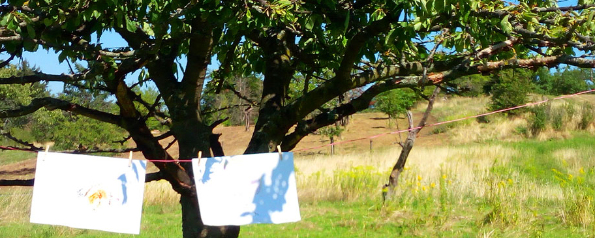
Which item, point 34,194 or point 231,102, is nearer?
point 34,194

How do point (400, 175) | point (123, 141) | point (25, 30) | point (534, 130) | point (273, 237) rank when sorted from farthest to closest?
point (534, 130) > point (400, 175) > point (273, 237) > point (123, 141) > point (25, 30)

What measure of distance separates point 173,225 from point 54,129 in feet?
47.3

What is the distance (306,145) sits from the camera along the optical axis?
40.0 m

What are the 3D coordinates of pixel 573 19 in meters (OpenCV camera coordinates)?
(1.91, -0.69, 5.34)

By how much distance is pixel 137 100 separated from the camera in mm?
5983

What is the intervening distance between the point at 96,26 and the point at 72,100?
1142mm

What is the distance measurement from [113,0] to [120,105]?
4.49ft

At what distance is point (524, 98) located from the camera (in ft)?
132

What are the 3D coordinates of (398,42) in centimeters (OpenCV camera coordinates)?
(70, -53, 529)

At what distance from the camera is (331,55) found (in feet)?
21.1

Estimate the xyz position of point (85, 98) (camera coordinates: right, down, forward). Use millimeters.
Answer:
(-2210, -214, 7943)

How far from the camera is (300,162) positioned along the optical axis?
2630cm

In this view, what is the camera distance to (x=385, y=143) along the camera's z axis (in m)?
44.0

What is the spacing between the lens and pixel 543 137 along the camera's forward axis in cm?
4078

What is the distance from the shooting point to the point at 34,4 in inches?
207

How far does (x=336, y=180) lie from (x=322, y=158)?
7.66 metres

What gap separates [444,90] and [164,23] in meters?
2.74

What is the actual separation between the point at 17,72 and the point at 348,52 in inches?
172

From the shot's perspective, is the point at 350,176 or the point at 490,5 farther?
the point at 350,176

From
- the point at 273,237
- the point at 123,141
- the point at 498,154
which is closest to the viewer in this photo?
the point at 123,141

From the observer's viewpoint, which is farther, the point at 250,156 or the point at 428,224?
the point at 428,224

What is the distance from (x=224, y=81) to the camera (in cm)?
797
